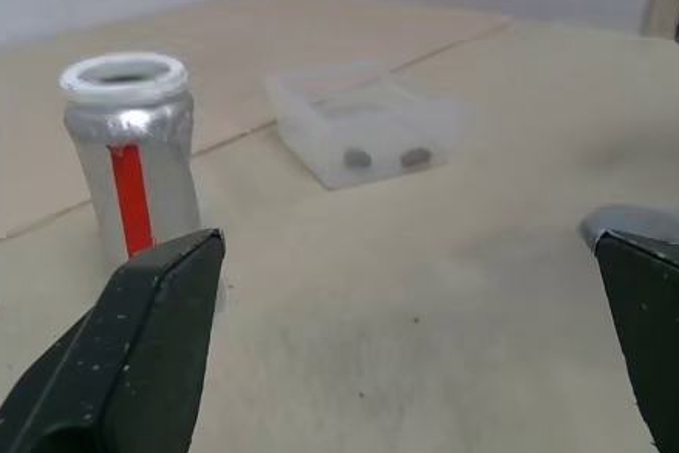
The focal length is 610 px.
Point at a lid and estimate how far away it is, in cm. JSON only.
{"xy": [113, 78], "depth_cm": 22.8}
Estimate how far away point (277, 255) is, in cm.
30.6
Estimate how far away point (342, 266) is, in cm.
29.8
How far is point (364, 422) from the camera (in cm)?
21.7
